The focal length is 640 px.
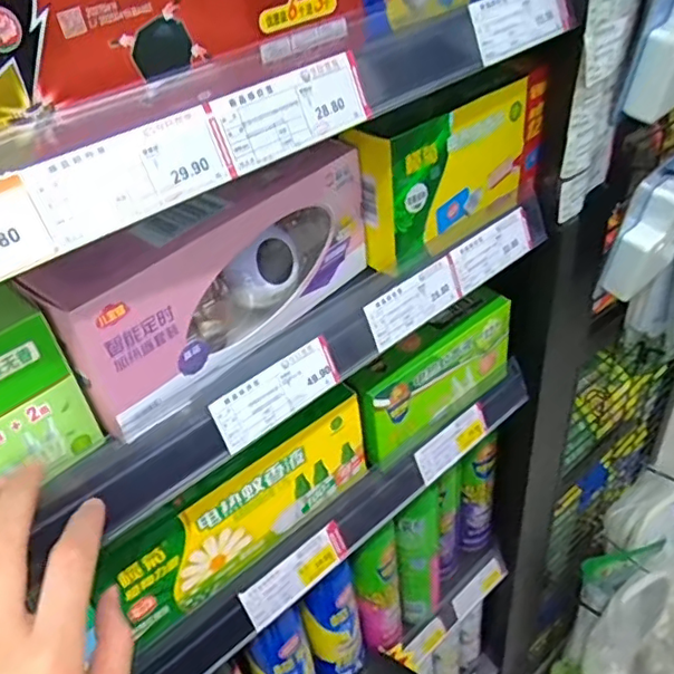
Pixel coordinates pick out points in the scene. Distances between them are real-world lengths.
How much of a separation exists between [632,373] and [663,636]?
2.495ft

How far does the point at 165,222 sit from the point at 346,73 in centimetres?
13.8

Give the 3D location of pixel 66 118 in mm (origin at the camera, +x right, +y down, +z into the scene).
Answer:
(-119, -96, 281)

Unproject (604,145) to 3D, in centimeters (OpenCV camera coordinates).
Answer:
(24.2, -17.3, 57.6)

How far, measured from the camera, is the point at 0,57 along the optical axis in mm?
255

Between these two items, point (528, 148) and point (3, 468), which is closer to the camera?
point (3, 468)

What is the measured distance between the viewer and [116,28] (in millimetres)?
280

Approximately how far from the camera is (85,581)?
29.9 centimetres

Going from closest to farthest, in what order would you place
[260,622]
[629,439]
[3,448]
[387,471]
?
[3,448] → [260,622] → [387,471] → [629,439]

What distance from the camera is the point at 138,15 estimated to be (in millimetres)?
283

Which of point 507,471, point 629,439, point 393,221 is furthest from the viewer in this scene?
point 629,439

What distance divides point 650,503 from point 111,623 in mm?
1140

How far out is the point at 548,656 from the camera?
130.6 centimetres

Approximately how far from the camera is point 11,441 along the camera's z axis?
13.52 inches

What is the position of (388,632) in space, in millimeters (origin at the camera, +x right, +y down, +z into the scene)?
(64, 363, 783)

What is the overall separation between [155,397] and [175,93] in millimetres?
178

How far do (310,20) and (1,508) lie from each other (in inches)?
11.53

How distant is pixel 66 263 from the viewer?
1.163 feet

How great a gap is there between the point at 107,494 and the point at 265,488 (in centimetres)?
13.5

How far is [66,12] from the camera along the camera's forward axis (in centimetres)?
26.3

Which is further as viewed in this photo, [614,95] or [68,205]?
[614,95]

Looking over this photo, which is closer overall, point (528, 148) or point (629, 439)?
point (528, 148)

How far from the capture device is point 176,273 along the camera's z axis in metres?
0.371
